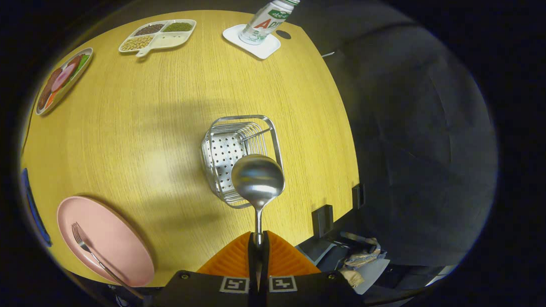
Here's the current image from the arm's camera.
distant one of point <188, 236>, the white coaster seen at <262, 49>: white coaster seen at <262, 49>
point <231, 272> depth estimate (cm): 7
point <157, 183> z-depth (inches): 8
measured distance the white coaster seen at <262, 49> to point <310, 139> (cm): 28
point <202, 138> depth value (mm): 242
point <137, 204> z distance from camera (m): 0.17
